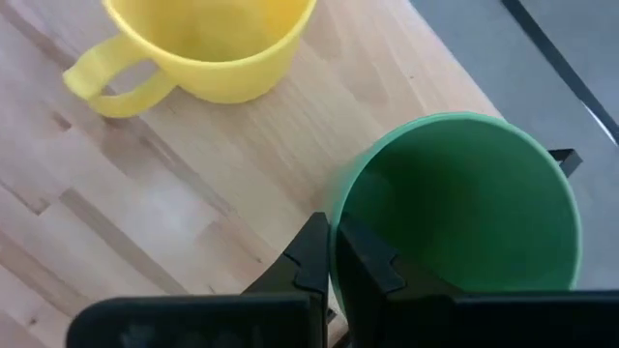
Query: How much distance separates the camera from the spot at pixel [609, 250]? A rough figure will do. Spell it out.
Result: One hundred fifty-eight centimetres
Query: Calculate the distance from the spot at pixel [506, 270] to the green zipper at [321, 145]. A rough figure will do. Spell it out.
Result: Can't see any green zipper
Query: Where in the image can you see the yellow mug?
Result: [214, 39]
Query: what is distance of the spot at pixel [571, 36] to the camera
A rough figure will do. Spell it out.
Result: One hundred fifty-one centimetres
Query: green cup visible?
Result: Yes
